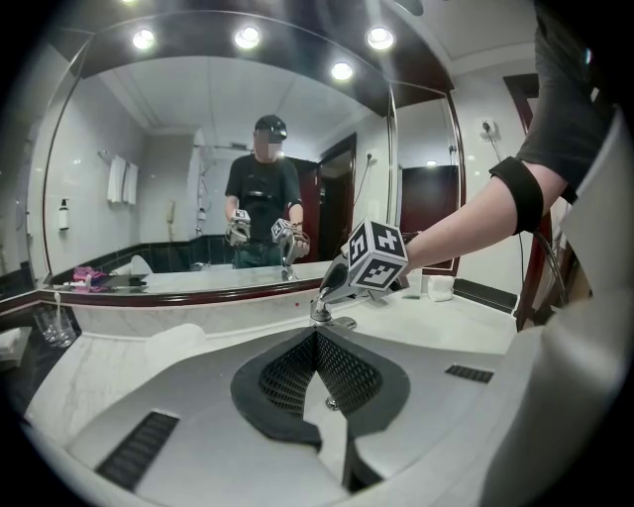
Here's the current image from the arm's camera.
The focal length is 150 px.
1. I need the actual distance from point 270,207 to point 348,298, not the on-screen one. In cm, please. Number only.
87.8
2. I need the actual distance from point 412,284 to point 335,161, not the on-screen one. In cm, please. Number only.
148.9
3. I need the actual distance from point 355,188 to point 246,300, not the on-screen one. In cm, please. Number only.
120.4
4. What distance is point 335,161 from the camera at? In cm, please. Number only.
151.1
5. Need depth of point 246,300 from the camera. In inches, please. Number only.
14.2
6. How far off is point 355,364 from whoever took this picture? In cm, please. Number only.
6.7
